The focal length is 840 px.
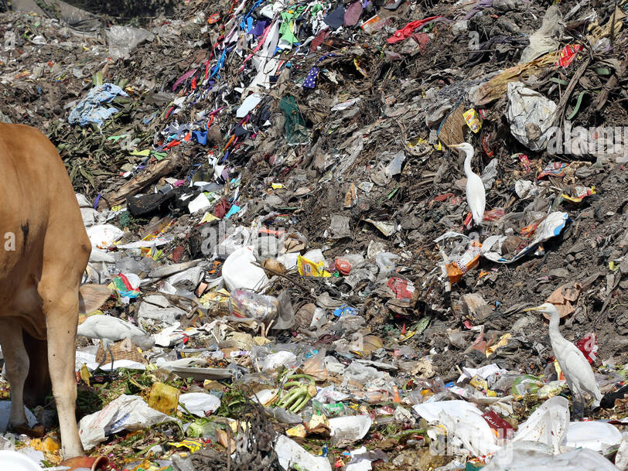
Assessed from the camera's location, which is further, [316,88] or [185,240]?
[316,88]

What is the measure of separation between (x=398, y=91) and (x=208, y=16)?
6.65 m

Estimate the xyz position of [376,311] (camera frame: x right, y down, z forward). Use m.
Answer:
(0.53, 0.66, 7.27)

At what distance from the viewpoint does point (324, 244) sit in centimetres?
858

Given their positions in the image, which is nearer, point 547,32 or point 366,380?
point 366,380

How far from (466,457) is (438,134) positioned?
197 inches

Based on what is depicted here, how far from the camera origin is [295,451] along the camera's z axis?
4.40m

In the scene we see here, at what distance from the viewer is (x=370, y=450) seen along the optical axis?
4703mm

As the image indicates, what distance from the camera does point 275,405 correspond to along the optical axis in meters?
5.23

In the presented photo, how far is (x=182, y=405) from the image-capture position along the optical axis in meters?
5.15

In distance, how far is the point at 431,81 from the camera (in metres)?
10.1

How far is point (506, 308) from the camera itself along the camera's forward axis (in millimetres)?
6806

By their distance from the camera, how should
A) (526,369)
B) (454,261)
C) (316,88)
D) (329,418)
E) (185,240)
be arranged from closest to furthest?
(329,418) < (526,369) < (454,261) < (185,240) < (316,88)

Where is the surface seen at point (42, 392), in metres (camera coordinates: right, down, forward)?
(-1.76, 1.02, 5.27)

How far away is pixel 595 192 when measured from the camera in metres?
7.48

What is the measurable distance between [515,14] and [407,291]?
15.3 ft

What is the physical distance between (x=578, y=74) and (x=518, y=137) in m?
0.86

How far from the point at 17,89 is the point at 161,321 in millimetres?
10428

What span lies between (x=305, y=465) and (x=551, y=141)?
4.95 meters

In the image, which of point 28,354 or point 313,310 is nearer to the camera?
point 28,354

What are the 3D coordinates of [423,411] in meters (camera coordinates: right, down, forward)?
(0.66, 1.06, 5.07)

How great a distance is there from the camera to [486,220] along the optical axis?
776 cm

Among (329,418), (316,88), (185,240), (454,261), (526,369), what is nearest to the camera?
(329,418)
